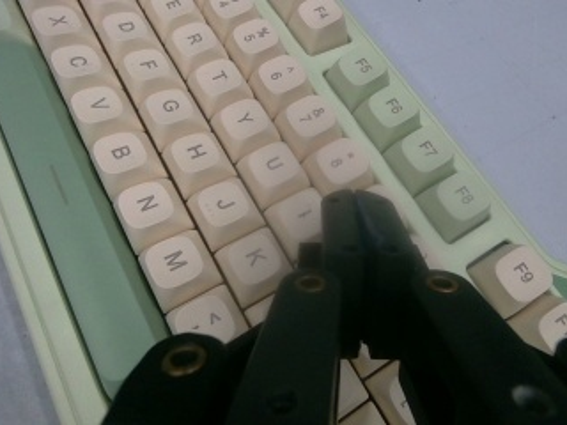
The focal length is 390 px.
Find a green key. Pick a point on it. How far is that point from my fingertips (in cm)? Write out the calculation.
Where the fingertips would meet: pixel (352, 234), depth: about 11.2 cm
Green key: pixel (454, 202), depth: about 11.9 cm
Forward = object depth - fingertip depth = 11.9 - 11.2 = 0.7 cm
Right of the fingertips: about 3.2 cm
Down from the fingertips: about -0.9 cm
Distance = sqrt(forward^2 + right^2 + down^2) = sqrt(0.7^2 + 3.2^2 + (-0.9)^2) = 3.4 cm
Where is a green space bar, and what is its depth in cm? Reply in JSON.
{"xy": [114, 309], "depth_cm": 9.6}
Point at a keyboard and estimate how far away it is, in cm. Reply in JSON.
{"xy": [179, 115], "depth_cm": 12.1}
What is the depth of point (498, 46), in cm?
21.9
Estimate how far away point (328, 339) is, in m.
0.060
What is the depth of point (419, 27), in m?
0.212
